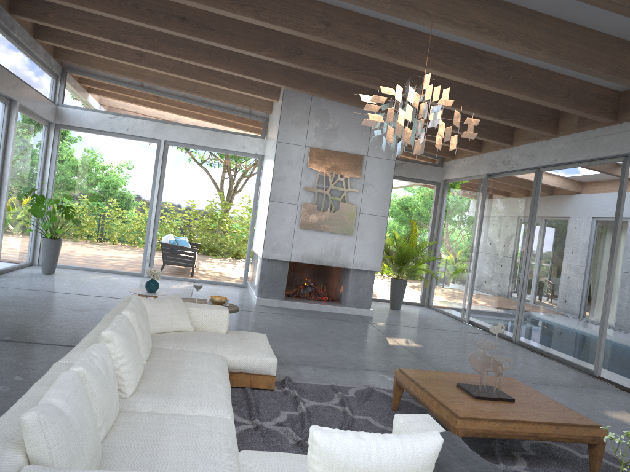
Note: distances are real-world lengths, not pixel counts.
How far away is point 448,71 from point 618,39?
1704 millimetres

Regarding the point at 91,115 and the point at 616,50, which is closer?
the point at 616,50

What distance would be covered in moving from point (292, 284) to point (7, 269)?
5.09 meters

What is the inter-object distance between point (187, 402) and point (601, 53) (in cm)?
495

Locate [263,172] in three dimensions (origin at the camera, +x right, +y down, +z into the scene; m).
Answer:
(-0.99, -1.23, 10.55)

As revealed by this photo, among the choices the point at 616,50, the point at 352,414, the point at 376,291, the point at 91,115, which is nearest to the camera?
the point at 352,414

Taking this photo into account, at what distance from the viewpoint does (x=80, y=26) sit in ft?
25.2

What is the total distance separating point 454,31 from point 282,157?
168 inches

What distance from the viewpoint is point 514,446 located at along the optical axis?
3.87m

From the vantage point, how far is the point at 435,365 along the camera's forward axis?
615cm

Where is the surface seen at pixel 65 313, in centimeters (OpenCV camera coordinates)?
(-291, 91, 636)

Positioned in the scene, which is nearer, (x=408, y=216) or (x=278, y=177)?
(x=278, y=177)

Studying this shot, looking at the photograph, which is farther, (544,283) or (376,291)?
(376,291)

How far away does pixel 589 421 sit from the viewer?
3.55 m

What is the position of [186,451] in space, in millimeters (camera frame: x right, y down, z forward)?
(-572, 957, 2422)

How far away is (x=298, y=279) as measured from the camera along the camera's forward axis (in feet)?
36.5

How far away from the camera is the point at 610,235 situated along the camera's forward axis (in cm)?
678

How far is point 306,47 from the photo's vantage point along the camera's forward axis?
7100 millimetres

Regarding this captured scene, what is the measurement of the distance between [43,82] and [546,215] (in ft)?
28.3

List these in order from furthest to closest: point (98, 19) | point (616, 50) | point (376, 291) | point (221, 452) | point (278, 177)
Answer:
1. point (376, 291)
2. point (278, 177)
3. point (98, 19)
4. point (616, 50)
5. point (221, 452)

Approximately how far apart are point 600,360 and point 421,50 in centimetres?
433

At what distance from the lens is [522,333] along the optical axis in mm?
8347

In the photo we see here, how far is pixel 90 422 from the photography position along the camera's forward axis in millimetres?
2056
